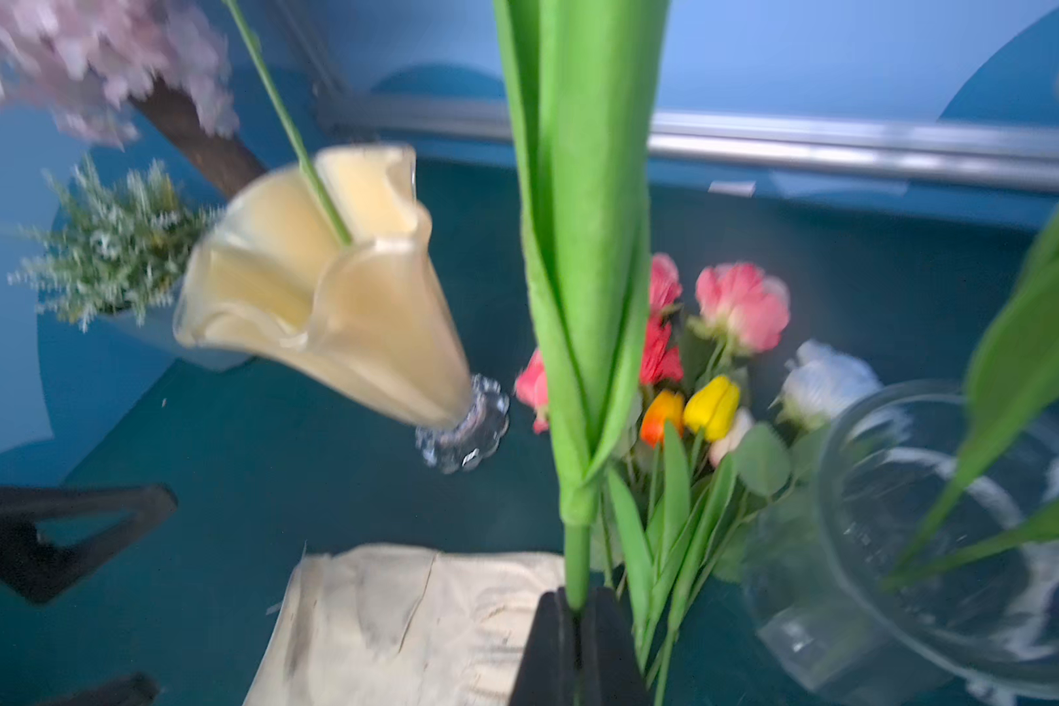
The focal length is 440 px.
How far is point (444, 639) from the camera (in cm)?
32.6
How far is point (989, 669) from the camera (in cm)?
13.3
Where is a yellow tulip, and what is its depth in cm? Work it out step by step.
Pixel: (713, 404)
Edge pixels: (700, 431), (728, 379)
Size in the image = sqrt((728 - 700)**2 + (431 - 379)**2) = 59 px
Physical size ~ 4.4 cm
Depth = focal length * physical size / size in the image = 440 * 4.4 / 59 = 32.8 cm
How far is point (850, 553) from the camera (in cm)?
15.2
